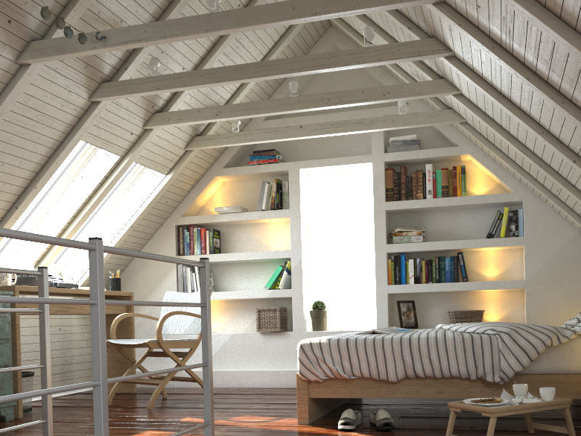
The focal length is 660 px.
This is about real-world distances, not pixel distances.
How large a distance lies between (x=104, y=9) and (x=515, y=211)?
309 centimetres

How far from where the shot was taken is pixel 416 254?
17.3ft

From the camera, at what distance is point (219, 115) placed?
14.7ft

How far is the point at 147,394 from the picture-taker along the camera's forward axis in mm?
5015

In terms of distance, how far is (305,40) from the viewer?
5407 millimetres

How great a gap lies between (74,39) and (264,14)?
0.98 metres

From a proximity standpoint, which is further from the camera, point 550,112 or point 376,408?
point 376,408

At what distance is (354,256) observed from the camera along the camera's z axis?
18.3ft

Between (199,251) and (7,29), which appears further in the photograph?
(199,251)

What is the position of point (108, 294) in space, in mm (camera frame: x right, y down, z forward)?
(-1360, 570, 4945)

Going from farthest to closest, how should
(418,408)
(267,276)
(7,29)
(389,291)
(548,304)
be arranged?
(267,276), (389,291), (548,304), (418,408), (7,29)

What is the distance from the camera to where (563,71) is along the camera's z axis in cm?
251

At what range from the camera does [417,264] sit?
5090 millimetres

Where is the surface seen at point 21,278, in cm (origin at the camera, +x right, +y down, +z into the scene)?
(-178, 41, 443)

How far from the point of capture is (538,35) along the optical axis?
2419 millimetres

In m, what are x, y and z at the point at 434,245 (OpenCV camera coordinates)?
(1.11, 0.21, 5.03)

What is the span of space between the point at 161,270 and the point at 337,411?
2.52 meters

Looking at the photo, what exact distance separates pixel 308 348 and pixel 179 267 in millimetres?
2613

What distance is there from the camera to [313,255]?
218 inches

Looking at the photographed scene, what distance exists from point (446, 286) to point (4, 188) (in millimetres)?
3105

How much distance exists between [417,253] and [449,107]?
118 centimetres

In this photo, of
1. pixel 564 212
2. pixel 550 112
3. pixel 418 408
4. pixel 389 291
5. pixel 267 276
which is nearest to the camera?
pixel 550 112

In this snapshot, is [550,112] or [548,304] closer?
[550,112]
